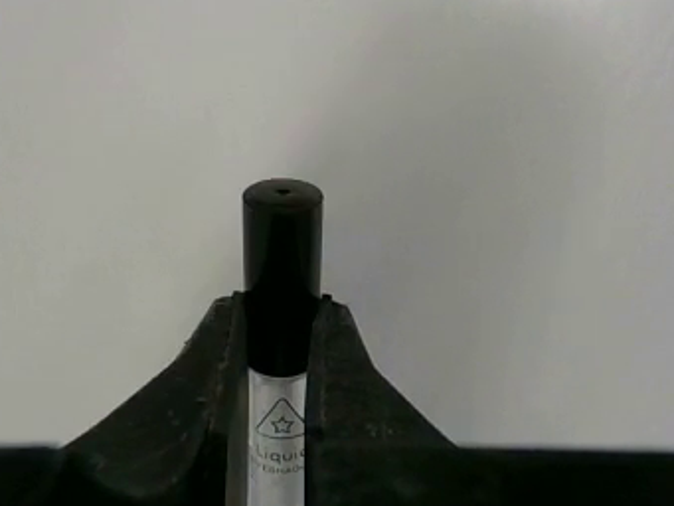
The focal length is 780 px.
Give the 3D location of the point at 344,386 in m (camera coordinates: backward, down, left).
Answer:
(-0.100, 0.017, -0.001)

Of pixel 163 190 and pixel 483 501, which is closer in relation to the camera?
pixel 483 501

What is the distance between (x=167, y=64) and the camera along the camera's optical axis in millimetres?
225

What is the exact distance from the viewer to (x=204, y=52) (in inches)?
8.73

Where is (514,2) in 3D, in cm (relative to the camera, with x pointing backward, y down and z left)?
(-20.1, -6.6, -4.7)

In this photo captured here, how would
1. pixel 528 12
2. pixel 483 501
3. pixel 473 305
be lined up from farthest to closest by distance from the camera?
pixel 473 305 → pixel 528 12 → pixel 483 501

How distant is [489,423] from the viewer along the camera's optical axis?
0.232m

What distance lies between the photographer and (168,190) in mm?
235

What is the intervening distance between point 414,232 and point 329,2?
0.068 meters

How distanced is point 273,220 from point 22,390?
17.4 cm

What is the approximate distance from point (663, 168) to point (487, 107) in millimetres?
49

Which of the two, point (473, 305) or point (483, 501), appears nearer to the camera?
point (483, 501)

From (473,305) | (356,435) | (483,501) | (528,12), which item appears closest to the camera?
(483,501)

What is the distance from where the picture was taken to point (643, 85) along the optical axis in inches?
7.87

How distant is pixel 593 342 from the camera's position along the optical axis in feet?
0.721

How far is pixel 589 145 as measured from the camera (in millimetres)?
206

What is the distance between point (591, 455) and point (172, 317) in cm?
22.1

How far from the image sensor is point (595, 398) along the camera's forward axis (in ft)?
0.731

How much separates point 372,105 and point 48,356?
0.455 feet

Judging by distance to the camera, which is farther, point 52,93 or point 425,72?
point 52,93

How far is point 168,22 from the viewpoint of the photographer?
0.727 ft

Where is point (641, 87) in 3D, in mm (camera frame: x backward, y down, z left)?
(-200, -43, -79)

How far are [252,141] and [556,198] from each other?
8.8 cm
